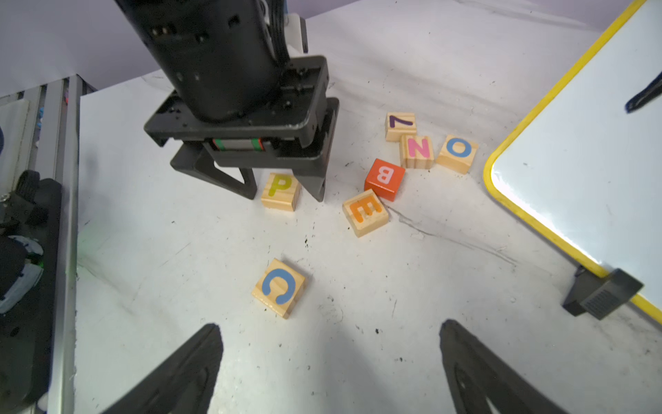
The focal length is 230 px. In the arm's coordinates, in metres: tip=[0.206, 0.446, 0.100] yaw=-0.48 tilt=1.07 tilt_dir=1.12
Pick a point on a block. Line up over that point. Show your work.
Block: at (281, 285)
Going straight down, the gripper lands at: (333, 350)
Error right in the picture ≈ -0.037 m
Error up in the picture ≈ 0.037 m
Picture right, in the arm's axes = (cos(yaw), sin(yaw)) = (cos(-0.48), sin(-0.48)) = (0.887, -0.462)
Picture up, in the arm's axes = (-sin(yaw), cos(yaw)) = (0.462, 0.887)
Move = error right * picture right + error up * picture up = -0.037 * (0.887, -0.462) + 0.037 * (0.462, 0.887) = (-0.016, 0.050) m
New position = tip + move = (0.206, 0.446) + (-0.016, 0.050) = (0.190, 0.496) m
Distance to move = sqrt((-0.016)^2 + 0.050^2) = 0.052 m
Lined up before the move (within 0.02 m)? 0.052 >= 0.02, so no
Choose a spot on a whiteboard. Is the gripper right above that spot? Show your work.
Whiteboard: at (578, 170)
Going straight down, the gripper lands at: (333, 350)
Error right in the picture ≈ 0.178 m
Error up in the picture ≈ 0.102 m
Picture right, in the arm's axes = (cos(yaw), sin(yaw)) = (cos(-0.48), sin(-0.48)) = (0.887, -0.462)
Picture up, in the arm's axes = (-sin(yaw), cos(yaw)) = (0.462, 0.887)
Move = error right * picture right + error up * picture up = 0.178 * (0.887, -0.462) + 0.102 * (0.462, 0.887) = (0.205, 0.008) m
New position = tip + move = (0.206, 0.446) + (0.205, 0.008) = (0.411, 0.454) m
Distance to move = sqrt(0.205^2 + 0.008^2) = 0.205 m
Lined up (within 0.02 m)? 0.205 >= 0.02, so no
